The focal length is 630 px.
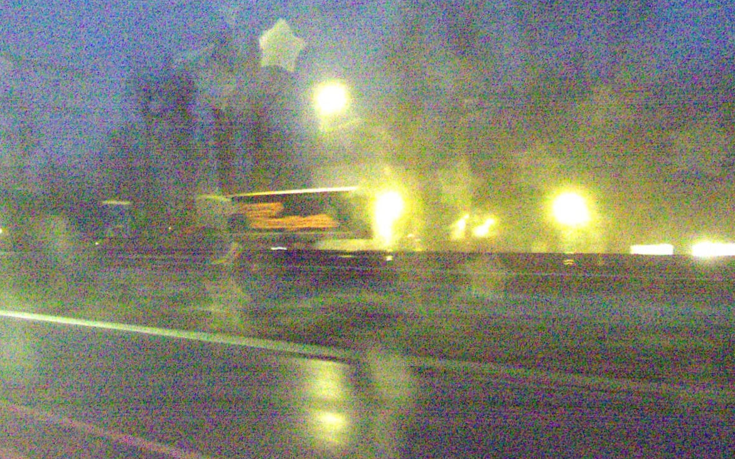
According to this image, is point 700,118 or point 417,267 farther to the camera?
point 700,118

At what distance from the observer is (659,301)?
10.3 meters

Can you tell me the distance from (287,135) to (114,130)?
2086cm

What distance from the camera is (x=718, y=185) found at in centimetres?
5936

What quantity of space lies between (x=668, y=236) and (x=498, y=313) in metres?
57.5

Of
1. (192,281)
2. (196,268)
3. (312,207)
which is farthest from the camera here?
(312,207)

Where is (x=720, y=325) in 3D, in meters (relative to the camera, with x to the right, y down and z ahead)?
(4.27, 1.15, 8.49)

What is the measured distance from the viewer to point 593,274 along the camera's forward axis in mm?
11662

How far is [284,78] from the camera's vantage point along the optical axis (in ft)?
6.61

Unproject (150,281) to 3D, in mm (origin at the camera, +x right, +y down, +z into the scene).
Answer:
(-5189, 1227, 14458)

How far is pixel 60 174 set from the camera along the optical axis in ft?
227

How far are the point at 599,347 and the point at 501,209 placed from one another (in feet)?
115

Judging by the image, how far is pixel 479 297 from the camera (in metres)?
11.3

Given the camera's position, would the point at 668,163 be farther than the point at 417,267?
Yes

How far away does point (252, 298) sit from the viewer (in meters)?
12.0

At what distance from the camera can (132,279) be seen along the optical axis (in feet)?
49.1

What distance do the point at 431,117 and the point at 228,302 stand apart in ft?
145

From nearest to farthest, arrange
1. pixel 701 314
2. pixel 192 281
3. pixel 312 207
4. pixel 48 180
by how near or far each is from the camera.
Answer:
pixel 701 314
pixel 192 281
pixel 312 207
pixel 48 180

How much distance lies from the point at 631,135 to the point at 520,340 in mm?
34302

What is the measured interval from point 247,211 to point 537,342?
109 ft

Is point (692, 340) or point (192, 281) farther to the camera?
point (192, 281)

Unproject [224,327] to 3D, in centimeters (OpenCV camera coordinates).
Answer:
(-223, 147, 949)

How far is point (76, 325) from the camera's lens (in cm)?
1039
